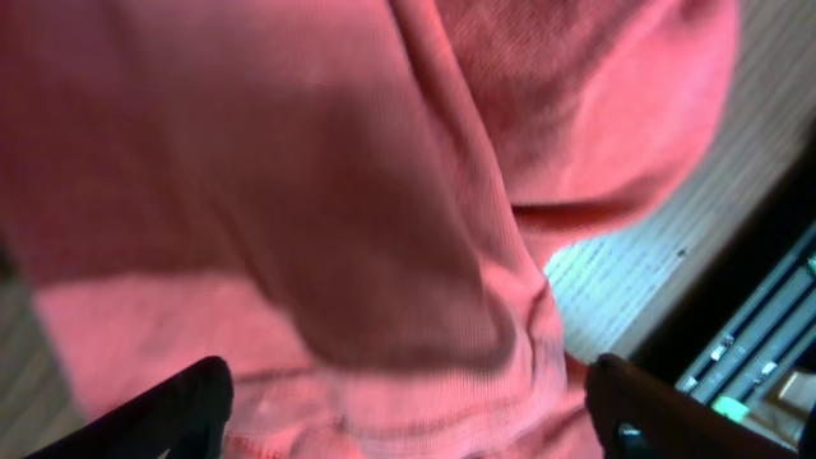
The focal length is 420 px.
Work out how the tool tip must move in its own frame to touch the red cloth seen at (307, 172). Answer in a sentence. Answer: From the current fingertip position, the red cloth seen at (307, 172) is reached by moving 1.2 inches left, 1.2 inches up and 2.1 inches forward.
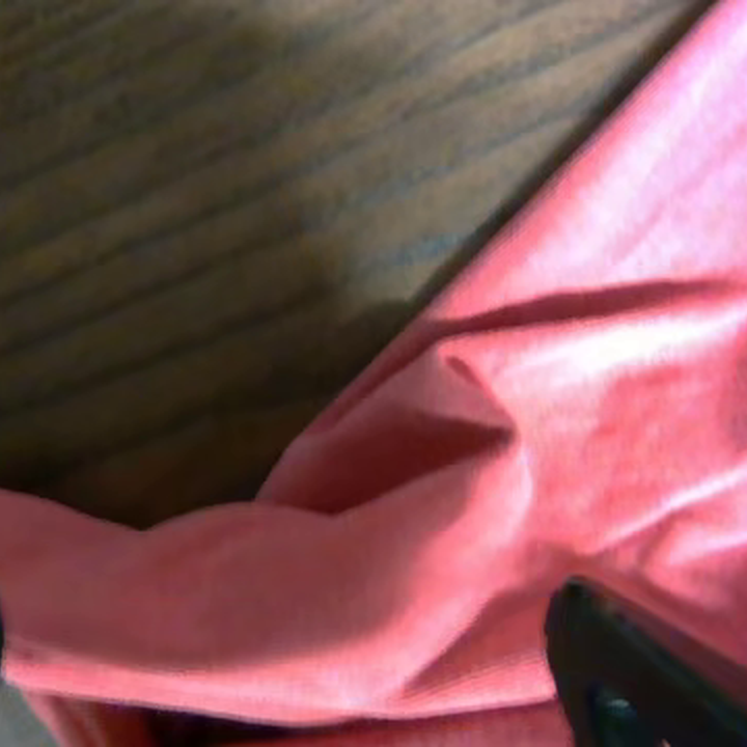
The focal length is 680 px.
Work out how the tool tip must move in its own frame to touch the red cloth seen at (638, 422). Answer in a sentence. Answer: From the current fingertip position, the red cloth seen at (638, 422) is reached by moving 3.1 inches right, 0.0 inches up and 2.1 inches forward.
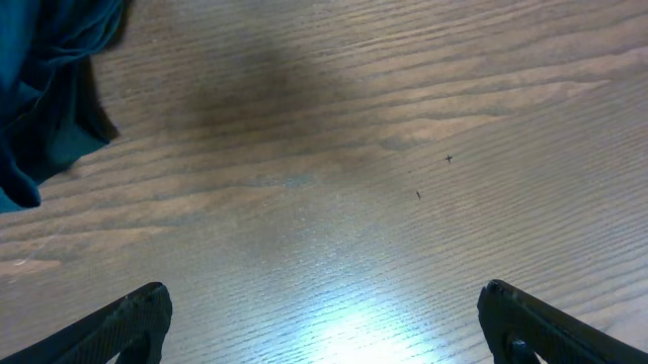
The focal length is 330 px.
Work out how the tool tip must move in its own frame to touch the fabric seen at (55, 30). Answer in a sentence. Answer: From the current fingertip position, the fabric seen at (55, 30) is reached by moving 5.9 inches left, 2.7 inches up and 5.0 inches forward.
